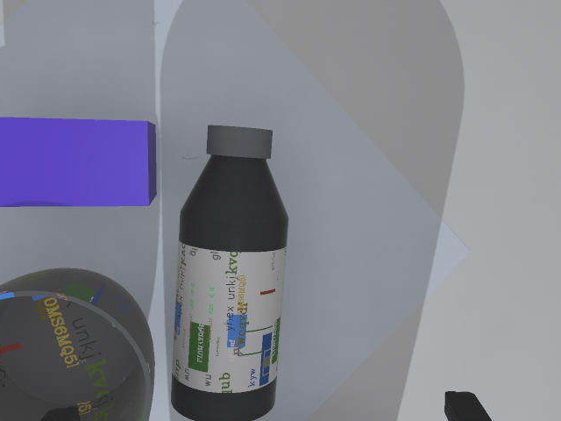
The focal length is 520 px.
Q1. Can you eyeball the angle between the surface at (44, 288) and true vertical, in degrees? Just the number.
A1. 2

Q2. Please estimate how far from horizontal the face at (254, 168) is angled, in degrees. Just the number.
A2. 36

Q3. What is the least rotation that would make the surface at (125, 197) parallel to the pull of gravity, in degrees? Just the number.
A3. 90

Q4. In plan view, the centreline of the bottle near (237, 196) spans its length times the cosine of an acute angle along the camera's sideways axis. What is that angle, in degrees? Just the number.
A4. 86

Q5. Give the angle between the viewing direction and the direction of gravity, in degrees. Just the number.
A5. 12

